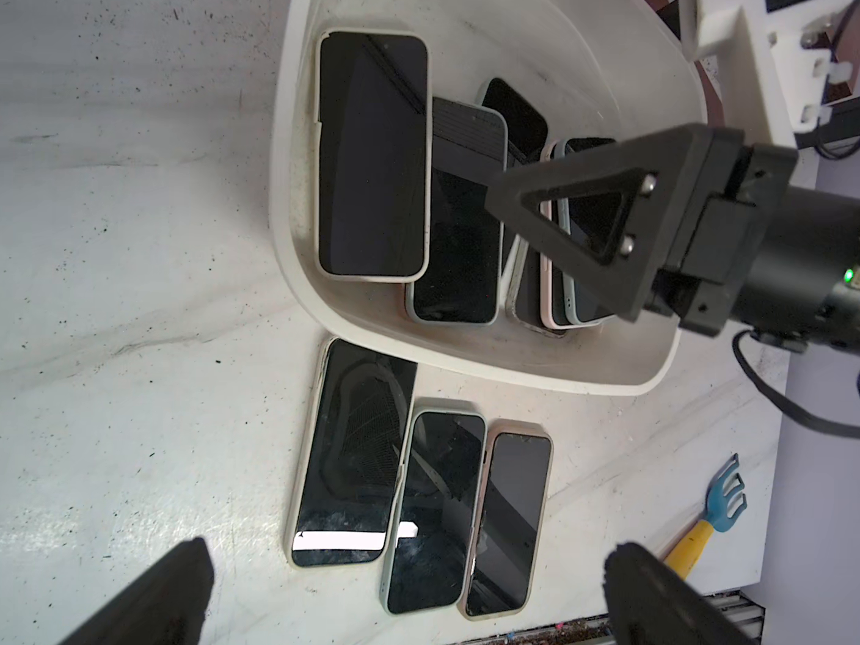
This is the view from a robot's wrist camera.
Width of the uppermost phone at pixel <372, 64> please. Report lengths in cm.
7.2 cm
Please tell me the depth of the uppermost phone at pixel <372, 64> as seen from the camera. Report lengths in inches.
10.3 in
